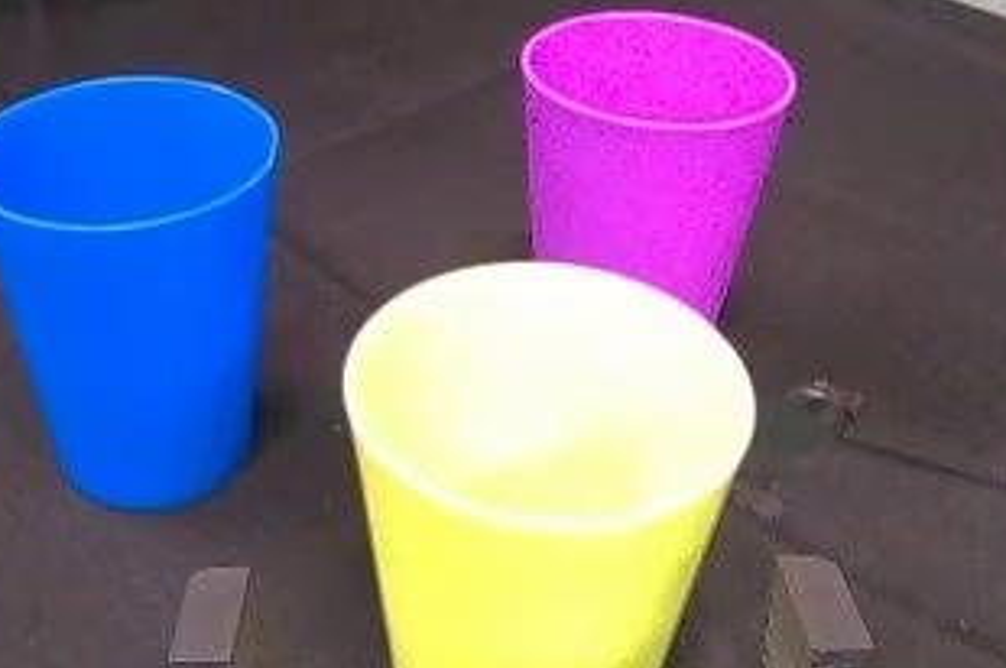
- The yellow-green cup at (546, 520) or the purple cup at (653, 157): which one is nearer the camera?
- I'd say the yellow-green cup.
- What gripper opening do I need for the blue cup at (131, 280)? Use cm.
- Something like 5.3 cm.
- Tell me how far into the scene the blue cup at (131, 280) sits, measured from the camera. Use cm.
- It's roughly 24.0 cm from the lens.
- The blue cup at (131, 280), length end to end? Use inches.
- I make the blue cup at (131, 280) about 3.8 in.
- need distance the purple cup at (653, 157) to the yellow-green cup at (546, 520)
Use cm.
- The distance is about 12.1 cm.
